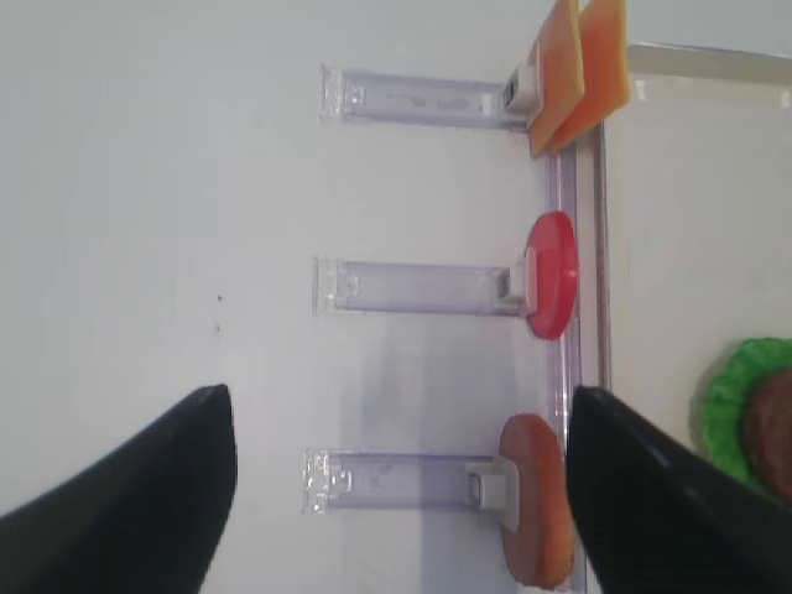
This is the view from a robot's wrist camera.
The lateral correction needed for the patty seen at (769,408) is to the right.
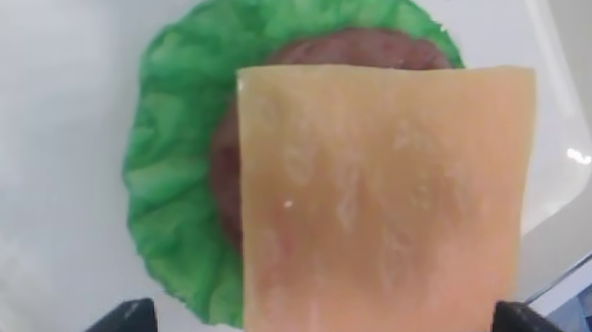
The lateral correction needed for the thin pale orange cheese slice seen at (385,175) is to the right.
